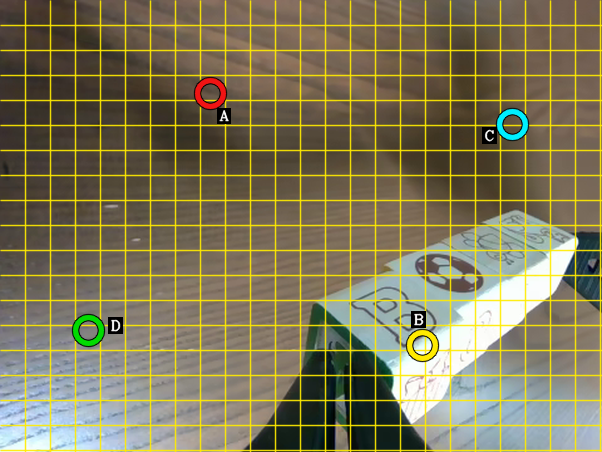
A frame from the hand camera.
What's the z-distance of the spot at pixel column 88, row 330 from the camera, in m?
Approx. 0.179 m.

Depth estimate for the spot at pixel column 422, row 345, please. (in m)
Approx. 0.092 m.

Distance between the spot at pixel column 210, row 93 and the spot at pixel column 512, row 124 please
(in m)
Approx. 0.315 m.

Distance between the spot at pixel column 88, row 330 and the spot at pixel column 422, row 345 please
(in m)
Approx. 0.146 m.

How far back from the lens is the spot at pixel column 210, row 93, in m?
Approx. 0.215 m.

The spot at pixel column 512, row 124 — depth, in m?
Approx. 0.390 m.

